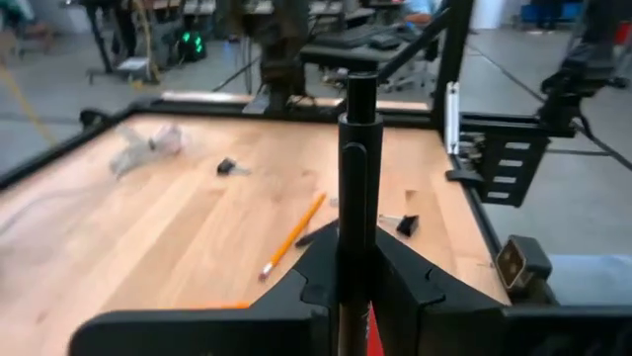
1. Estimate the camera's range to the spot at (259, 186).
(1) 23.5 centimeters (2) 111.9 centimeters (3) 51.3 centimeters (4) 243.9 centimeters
(3)
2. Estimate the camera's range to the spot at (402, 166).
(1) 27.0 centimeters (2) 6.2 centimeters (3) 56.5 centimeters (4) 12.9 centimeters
(3)
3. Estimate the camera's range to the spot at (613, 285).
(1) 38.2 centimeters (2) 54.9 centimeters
(2)
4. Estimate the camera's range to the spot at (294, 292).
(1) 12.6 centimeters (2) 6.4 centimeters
(2)
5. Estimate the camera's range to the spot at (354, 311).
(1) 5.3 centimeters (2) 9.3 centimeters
(2)
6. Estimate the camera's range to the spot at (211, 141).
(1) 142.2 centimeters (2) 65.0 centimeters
(2)
